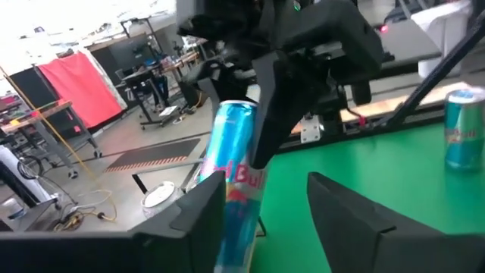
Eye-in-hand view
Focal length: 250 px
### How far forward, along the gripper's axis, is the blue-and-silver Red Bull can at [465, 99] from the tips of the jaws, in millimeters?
269 mm

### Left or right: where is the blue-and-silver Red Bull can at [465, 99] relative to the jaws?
right

